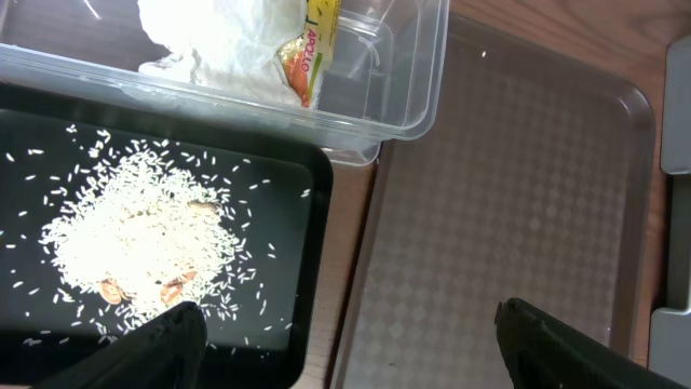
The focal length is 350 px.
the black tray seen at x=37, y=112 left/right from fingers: 23.6 cm to the left.
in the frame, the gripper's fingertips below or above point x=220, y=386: Above.
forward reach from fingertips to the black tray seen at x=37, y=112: 19.3 cm.
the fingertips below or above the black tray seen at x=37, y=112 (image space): Below.
